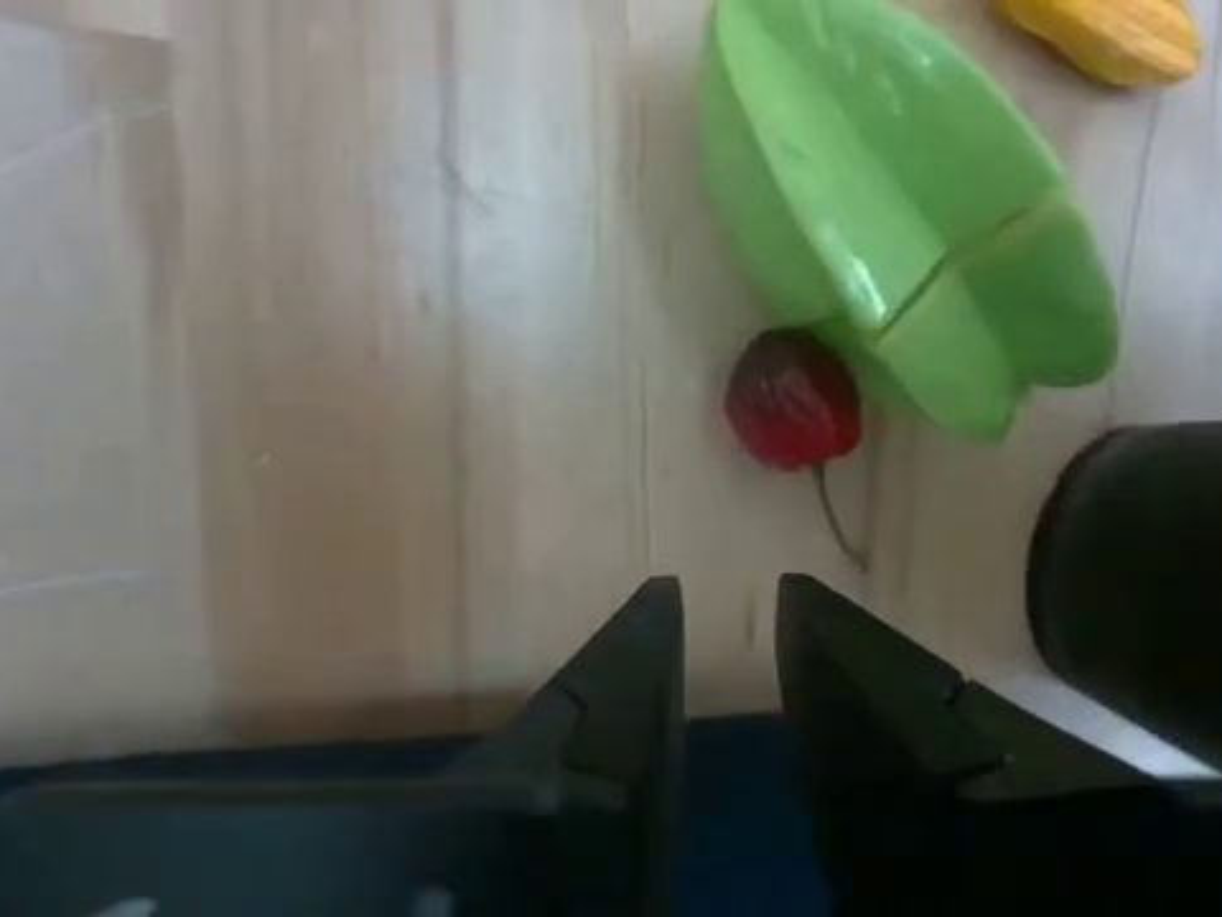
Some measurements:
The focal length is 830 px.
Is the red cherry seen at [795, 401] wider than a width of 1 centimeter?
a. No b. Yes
b. Yes

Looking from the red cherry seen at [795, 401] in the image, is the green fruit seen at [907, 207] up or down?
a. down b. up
b. up

